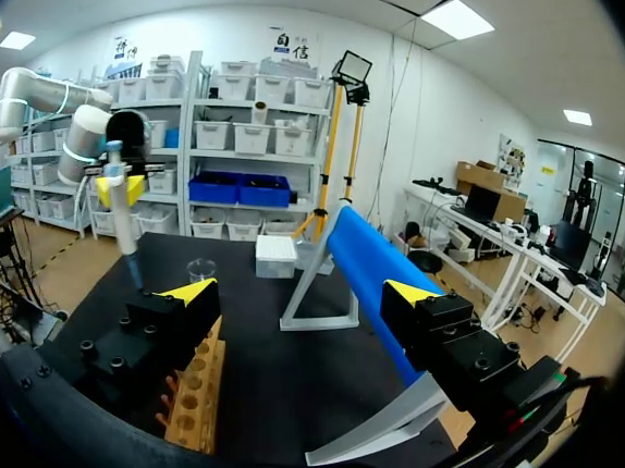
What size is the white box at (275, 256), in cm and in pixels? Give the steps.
Physical size: about 10.2 cm
Edges: (256, 256), (296, 256)
Size in pixels = 296 - 256 = 40 px
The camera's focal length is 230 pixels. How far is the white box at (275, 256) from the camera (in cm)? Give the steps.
Distance = focal length * physical size / size in pixels = 230 * 10.2 / 40 = 58.6 cm
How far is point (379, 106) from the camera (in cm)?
232.7
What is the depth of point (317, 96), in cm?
172.9
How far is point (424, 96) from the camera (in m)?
2.384
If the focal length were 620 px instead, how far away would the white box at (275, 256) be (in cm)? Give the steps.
Distance = focal length * physical size / size in pixels = 620 * 10.2 / 40 = 158.1 cm
